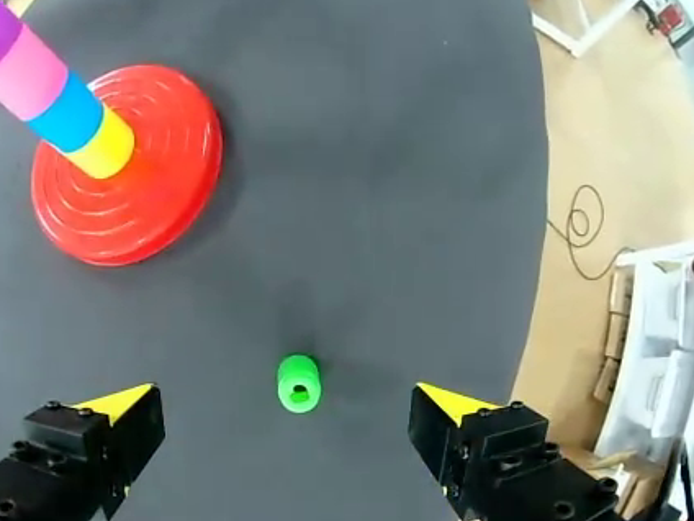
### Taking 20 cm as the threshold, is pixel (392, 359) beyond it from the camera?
Yep.

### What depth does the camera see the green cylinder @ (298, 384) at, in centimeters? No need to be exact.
Measured from the camera, the green cylinder @ (298, 384) is 19 cm away.

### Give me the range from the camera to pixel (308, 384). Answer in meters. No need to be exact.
Relative to the camera, pixel (308, 384) sits at a depth of 0.19 m.

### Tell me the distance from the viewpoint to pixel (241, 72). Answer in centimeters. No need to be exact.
Pixel (241, 72) appears at a camera distance of 25 cm.

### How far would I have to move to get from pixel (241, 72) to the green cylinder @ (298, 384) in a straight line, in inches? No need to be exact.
The distance from pixel (241, 72) to the green cylinder @ (298, 384) is 10 in.

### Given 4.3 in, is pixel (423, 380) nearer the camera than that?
Nope.

